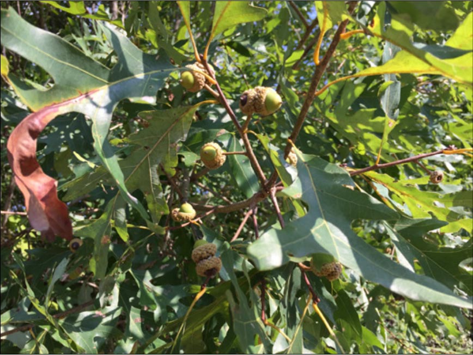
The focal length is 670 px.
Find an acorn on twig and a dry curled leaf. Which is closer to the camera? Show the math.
Acorn on twig: pixel (260, 101), depth ≈ 39.1 cm
Dry curled leaf: pixel (36, 178), depth ≈ 31.1 cm
Comparison: 31.1 < 39.1
Closer to the camera: dry curled leaf
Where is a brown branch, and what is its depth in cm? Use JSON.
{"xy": [237, 126], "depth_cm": 39.8}
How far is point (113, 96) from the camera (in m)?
0.354
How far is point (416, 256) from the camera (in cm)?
41.9
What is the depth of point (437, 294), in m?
0.316
